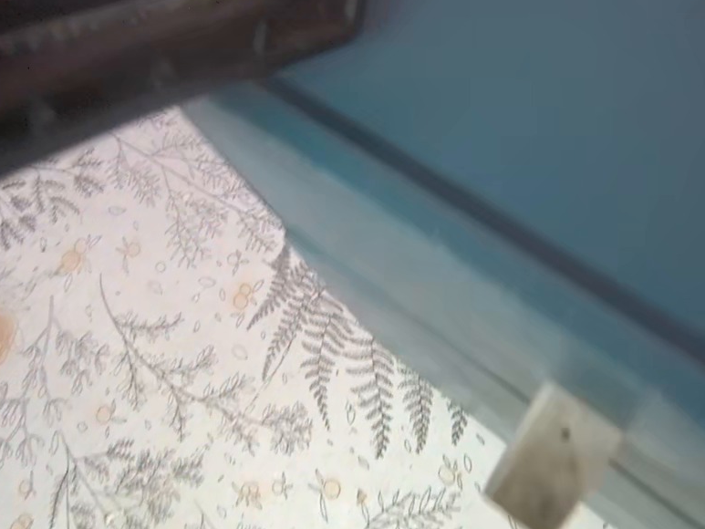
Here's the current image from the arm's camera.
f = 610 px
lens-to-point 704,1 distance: 9.1 centimeters
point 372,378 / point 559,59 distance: 23.4 centimeters
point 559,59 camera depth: 9.3 centimeters
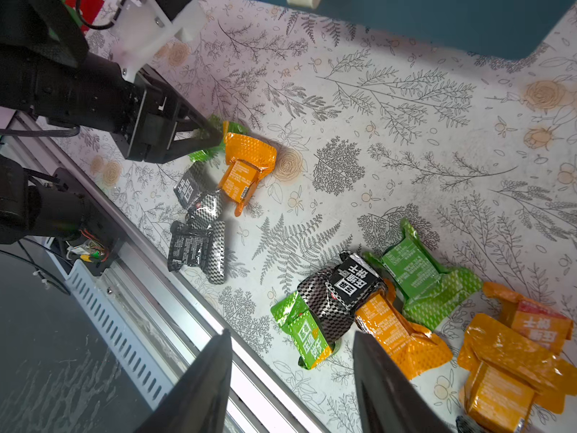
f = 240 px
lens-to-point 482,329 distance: 19.5 centimeters
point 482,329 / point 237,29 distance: 43.5 centimeters
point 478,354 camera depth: 19.7 centimeters
